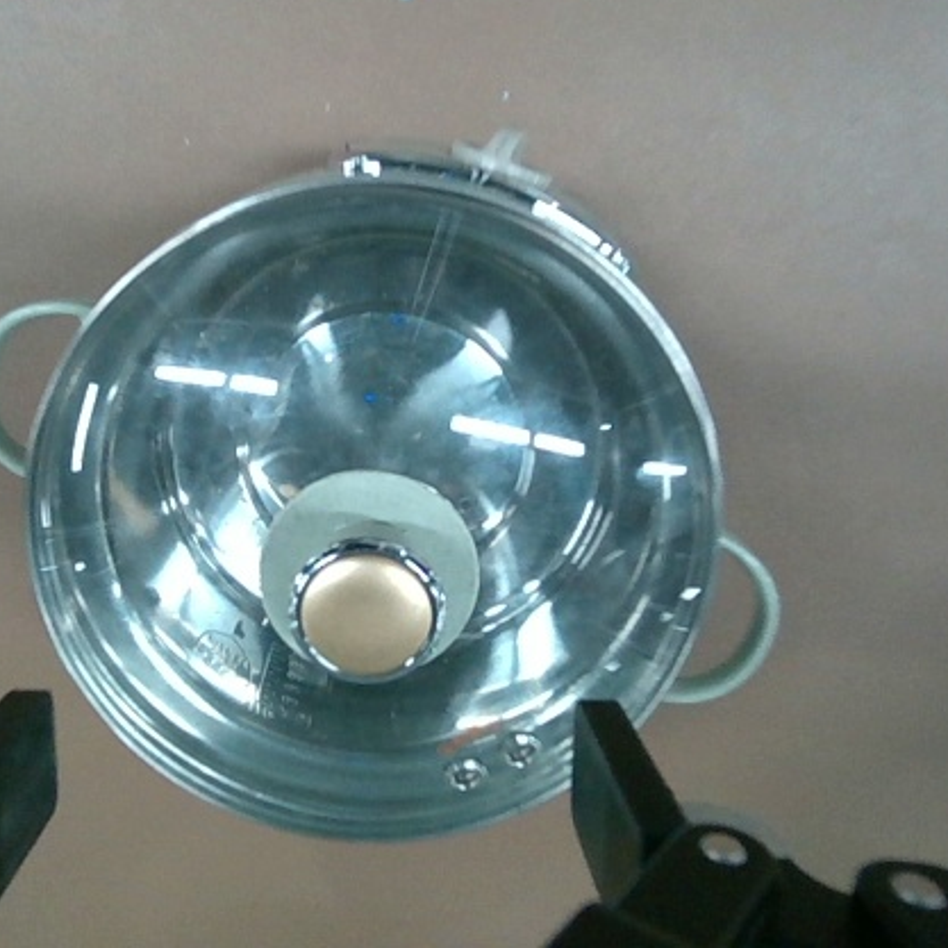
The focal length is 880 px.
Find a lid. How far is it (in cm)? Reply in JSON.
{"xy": [376, 483], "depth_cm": 26.8}
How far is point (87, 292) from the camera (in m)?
0.430
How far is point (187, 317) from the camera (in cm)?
31.8
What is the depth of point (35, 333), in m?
0.436
